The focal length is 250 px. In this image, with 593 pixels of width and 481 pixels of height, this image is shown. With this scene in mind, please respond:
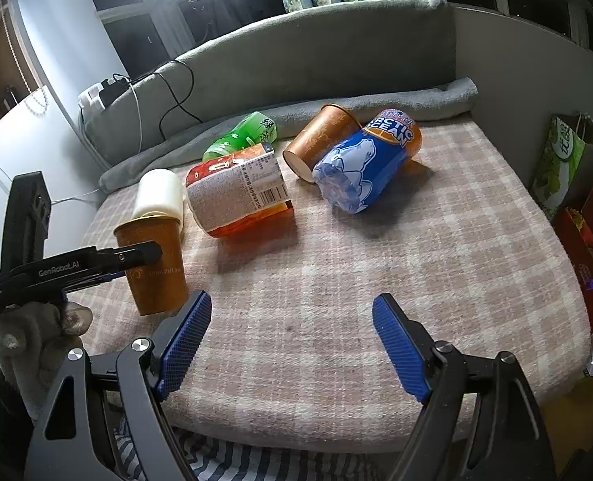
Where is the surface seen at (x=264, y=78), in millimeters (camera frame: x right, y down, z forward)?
(-53, -273, 353)

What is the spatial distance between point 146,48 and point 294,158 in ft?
3.674

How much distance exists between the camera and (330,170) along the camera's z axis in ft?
0.706

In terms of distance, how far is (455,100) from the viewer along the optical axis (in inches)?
10.68

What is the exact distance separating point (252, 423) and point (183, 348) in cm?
12.0

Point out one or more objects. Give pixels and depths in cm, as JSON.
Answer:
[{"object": "plaid blanket", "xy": [429, 265], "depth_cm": 18.8}, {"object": "Arctic Ocean bottle", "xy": [363, 165], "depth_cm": 20.6}, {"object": "red-labelled bottle", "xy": [239, 191], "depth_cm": 22.5}]

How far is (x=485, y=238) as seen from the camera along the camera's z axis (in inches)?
7.13

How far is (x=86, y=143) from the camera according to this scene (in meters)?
0.460

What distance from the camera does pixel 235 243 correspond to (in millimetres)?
271

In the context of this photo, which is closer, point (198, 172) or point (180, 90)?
point (198, 172)

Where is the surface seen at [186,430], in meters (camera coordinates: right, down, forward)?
(-0.093, 0.167, 0.153)

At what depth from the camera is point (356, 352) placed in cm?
16.6

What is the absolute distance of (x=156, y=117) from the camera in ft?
1.363

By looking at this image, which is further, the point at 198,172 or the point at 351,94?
the point at 351,94

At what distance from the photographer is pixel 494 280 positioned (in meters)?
0.157

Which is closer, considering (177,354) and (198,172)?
(177,354)

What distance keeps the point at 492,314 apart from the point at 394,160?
0.558 feet

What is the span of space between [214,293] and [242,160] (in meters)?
0.134
